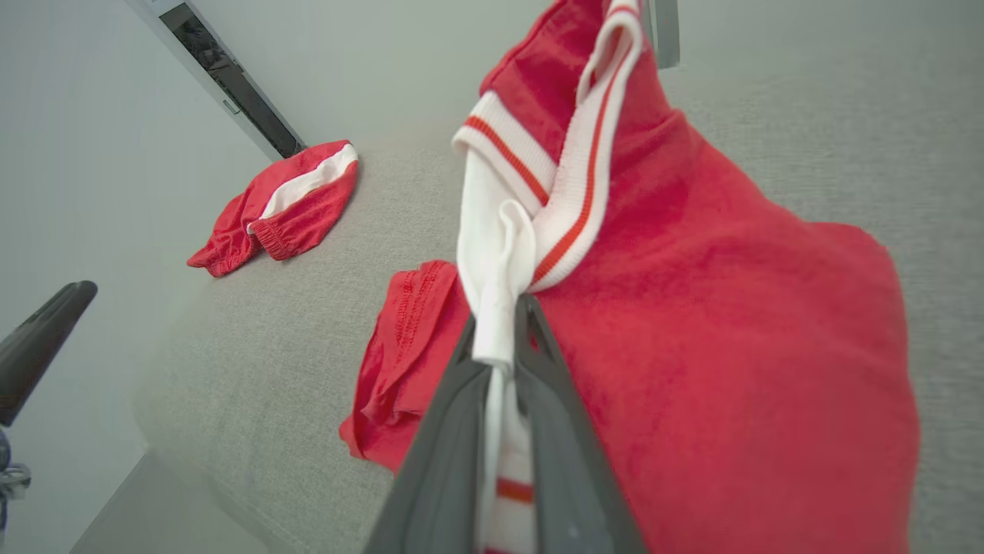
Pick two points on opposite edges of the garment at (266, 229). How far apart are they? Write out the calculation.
Physical size ≈ 23.2 cm
Opposite edges: (218, 276), (352, 147)
Size in pixels = √((352 − 218)² + (276 − 147)²) = 186 px
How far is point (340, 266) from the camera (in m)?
0.355
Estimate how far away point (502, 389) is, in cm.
7.7
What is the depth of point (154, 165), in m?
0.738
